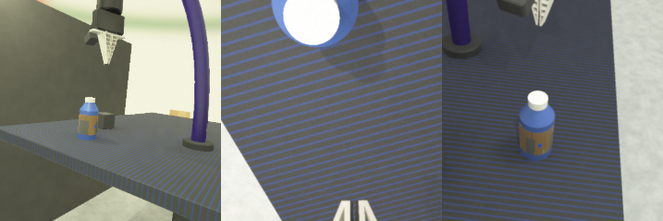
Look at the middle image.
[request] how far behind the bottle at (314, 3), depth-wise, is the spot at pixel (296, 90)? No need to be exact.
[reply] The spot at pixel (296, 90) sits 16 centimetres further back.
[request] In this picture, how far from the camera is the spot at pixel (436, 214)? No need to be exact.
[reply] Looks like 41 centimetres.
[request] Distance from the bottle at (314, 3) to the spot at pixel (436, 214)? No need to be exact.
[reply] roughly 36 centimetres
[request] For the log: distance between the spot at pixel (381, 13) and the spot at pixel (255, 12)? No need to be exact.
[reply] I get 12 centimetres.
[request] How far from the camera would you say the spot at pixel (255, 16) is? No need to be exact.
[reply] The spot at pixel (255, 16) sits about 28 centimetres away.
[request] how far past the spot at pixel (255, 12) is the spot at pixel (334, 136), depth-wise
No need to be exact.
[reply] Approximately 7 centimetres.
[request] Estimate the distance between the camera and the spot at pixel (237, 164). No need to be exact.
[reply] Around 123 centimetres.
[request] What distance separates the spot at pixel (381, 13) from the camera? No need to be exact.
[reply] I'd say 27 centimetres.
